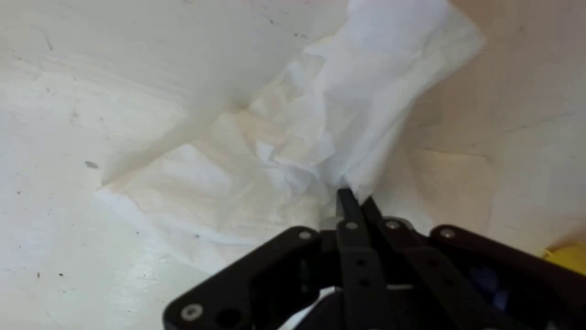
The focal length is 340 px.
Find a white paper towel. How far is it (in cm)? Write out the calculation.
Position in the image: (247, 182)
Endpoints: (167, 242), (466, 18)
Apparent size = sqrt((466 - 167)^2 + (242 - 18)^2) = 374 px
Physical size ≈ 17.9 cm
Distance from the camera = focal length * physical size / apparent size = 340 * 17.9 / 374 = 16.3 cm
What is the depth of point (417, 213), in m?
0.209
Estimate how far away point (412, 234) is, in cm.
12.3
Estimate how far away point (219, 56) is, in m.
0.148
